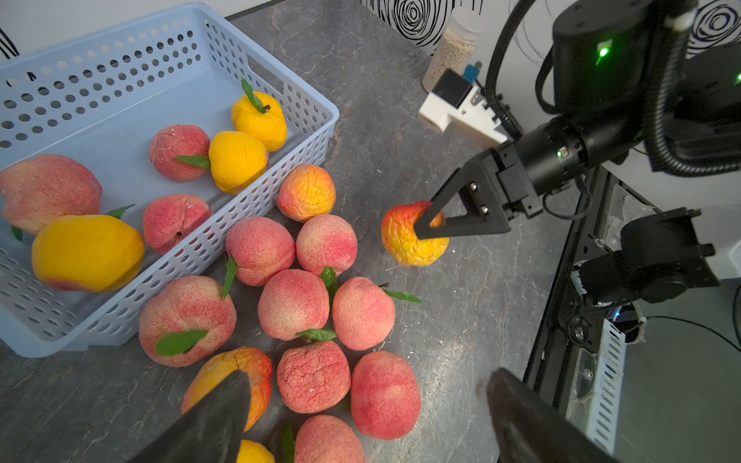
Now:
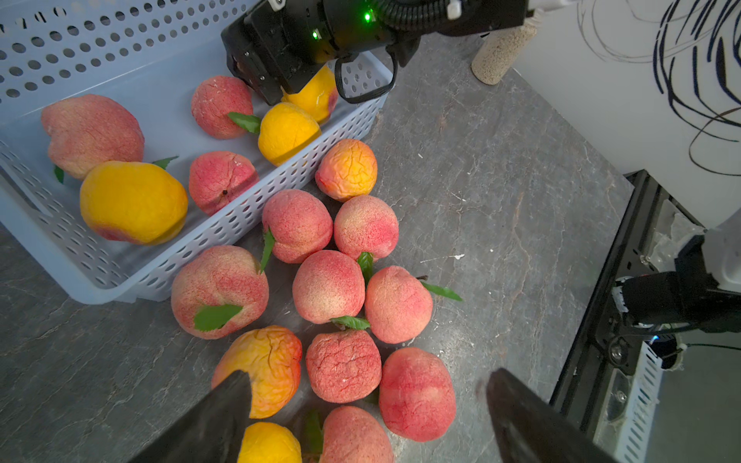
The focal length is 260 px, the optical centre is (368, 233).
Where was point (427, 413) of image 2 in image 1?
[391, 411]
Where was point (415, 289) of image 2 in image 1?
[377, 297]
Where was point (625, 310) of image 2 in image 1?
[584, 292]
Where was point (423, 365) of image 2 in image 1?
[386, 365]
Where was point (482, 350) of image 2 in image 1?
[451, 347]
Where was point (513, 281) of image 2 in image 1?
[476, 277]
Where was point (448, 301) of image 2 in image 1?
[414, 304]
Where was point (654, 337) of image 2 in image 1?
[616, 314]
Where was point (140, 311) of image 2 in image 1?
[113, 350]
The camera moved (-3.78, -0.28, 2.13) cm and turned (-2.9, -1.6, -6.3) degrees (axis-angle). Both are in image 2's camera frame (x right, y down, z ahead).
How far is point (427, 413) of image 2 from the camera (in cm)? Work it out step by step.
In image 1: (391, 411)
Lens distortion: small, but non-square pixels can throw off triangulation
Depth by eye ≈ 21.4 cm
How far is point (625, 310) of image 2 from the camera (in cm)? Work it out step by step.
In image 1: (584, 292)
Lens distortion: small
Corrected for the turn = (584, 292) rotated by (2.9, 1.6, 6.3) degrees = (586, 303)
Shift in x = 586 - 625 = -39 px
Pixels from centre = 586 - 368 = 218 px
Depth = (focal length × move right - pixels from centre × move ahead) / shift = (260 × (-3.78) - 218 × 2.13) / (-39) = (-982.8 - 464.34) / (-39) = -1447.14 / (-39) = 37.1 cm
